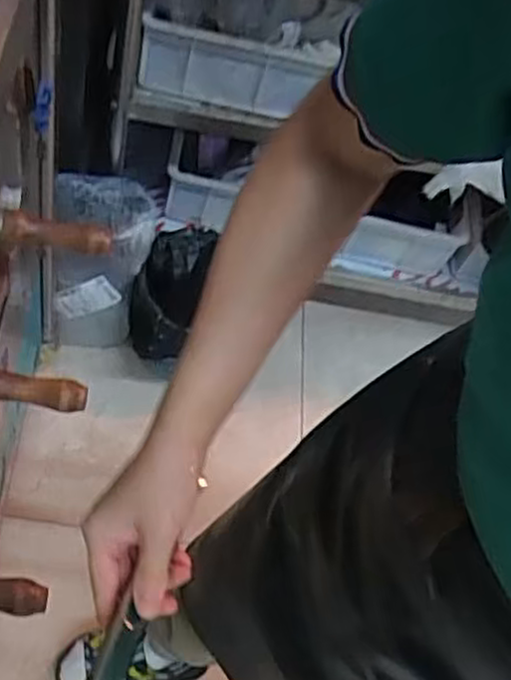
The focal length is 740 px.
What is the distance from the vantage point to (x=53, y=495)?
133.0 centimetres

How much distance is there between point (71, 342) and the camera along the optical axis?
151.4 centimetres

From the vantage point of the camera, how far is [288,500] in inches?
26.35

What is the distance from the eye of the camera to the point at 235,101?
126.8 cm

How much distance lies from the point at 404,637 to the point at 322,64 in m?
0.953

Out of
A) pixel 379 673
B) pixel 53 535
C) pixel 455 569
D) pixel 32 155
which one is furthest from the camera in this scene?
pixel 53 535

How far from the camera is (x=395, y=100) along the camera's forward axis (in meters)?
0.379

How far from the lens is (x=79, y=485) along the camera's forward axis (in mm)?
1353

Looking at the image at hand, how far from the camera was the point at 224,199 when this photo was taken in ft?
4.865

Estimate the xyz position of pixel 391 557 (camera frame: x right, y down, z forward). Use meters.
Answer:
(0.087, 0.146, 0.495)

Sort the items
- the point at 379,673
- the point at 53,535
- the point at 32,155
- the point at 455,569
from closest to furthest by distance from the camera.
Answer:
the point at 455,569
the point at 379,673
the point at 32,155
the point at 53,535

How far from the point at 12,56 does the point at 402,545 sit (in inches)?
23.53

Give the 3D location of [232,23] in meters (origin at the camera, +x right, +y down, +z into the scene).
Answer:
(-0.046, -0.474, 1.193)

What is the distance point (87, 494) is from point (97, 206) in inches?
20.86

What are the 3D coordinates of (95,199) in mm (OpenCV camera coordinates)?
(-290, -244, 1311)

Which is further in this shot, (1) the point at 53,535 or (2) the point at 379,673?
(1) the point at 53,535

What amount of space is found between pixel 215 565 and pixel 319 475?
28.0cm

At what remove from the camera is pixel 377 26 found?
1.209 feet

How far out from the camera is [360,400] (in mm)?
636

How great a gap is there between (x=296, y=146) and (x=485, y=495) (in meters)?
0.217

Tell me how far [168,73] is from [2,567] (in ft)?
2.940
